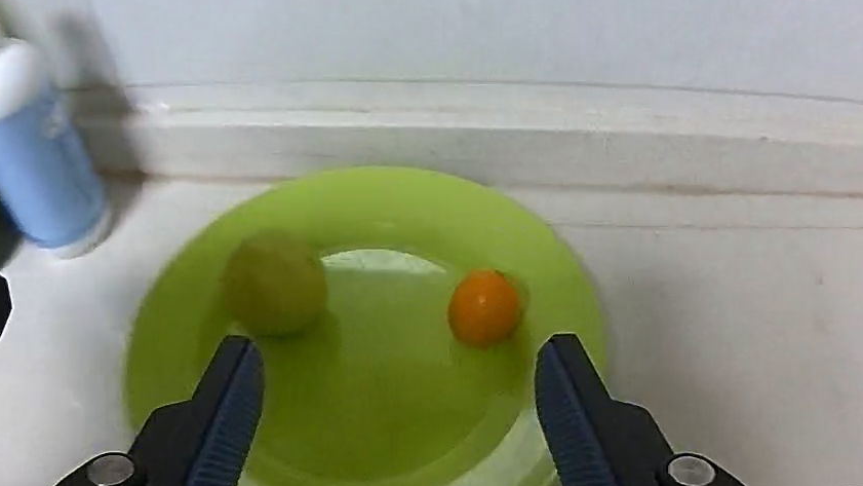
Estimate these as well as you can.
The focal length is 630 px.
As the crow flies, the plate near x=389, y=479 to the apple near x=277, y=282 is 9.8 cm.
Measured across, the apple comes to 4.7 cm.
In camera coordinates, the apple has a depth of 27.2 cm.
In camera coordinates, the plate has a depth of 24.0 cm.
